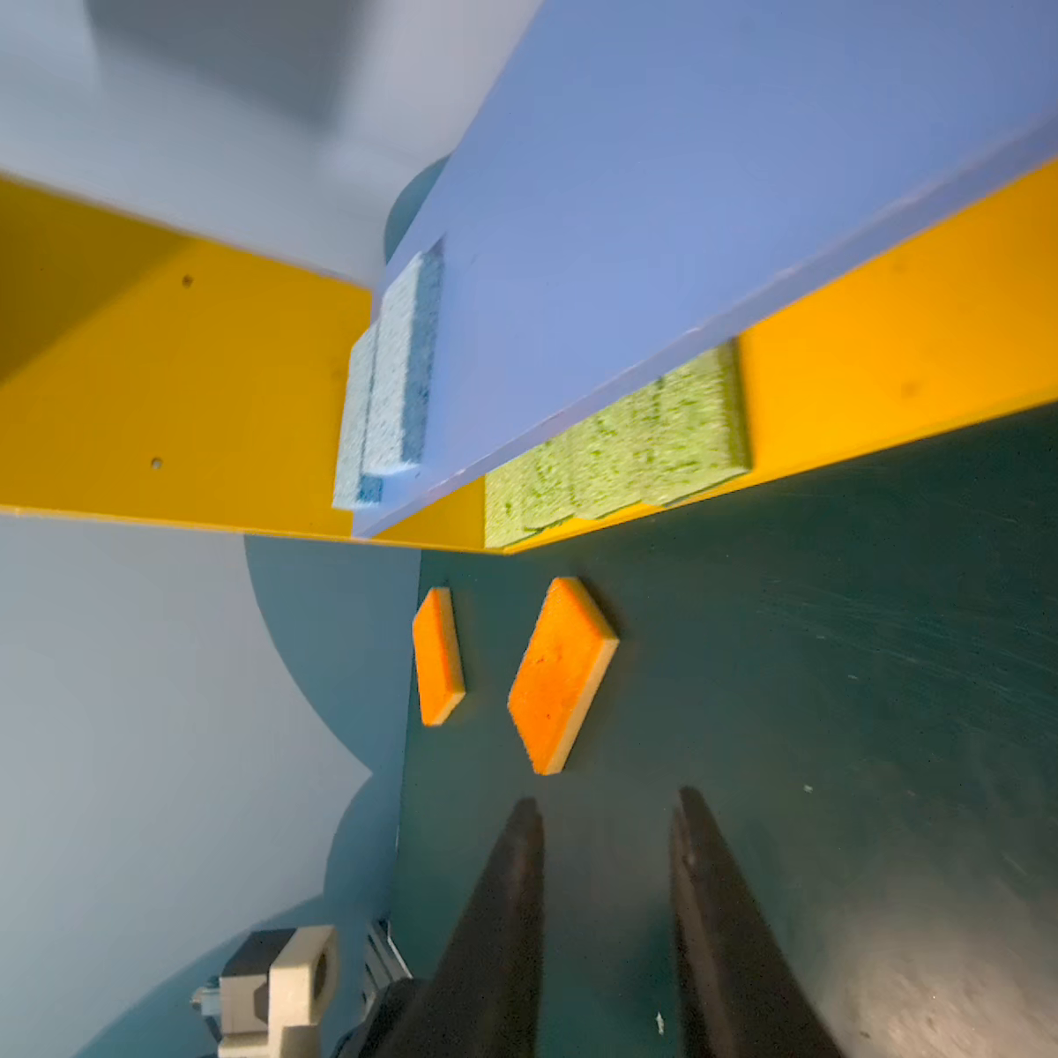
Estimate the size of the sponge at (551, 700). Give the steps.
Physical span ≈ 12.4 cm
Edge pixels: (530, 759), (589, 599)
Apparent span = sqrt((589 - 530)^2 + (759 - 599)^2) = 171 px
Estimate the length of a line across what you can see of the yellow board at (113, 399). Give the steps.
Physical span ≈ 19.7 cm
Edge pixels: (103, 515), (130, 219)
Apparent span = sqrt((130 - 103)^2 + (515 - 219)^2) = 297 px
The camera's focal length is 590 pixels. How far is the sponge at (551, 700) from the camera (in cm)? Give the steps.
Depth = focal length * physical span / apparent span = 590 * 12.4 / 171 = 42.8 cm
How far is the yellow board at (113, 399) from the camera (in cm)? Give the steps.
Depth = focal length * physical span / apparent span = 590 * 19.7 / 297 = 39.1 cm
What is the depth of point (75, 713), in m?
0.596
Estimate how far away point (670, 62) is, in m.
0.190
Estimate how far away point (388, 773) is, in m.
0.761
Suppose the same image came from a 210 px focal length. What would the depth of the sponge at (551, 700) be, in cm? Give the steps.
Depth = focal length * physical span / apparent span = 210 * 12.4 / 171 = 15.2 cm
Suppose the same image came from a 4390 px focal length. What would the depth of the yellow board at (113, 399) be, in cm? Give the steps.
Depth = focal length * physical span / apparent span = 4390 * 19.7 / 297 = 291.2 cm
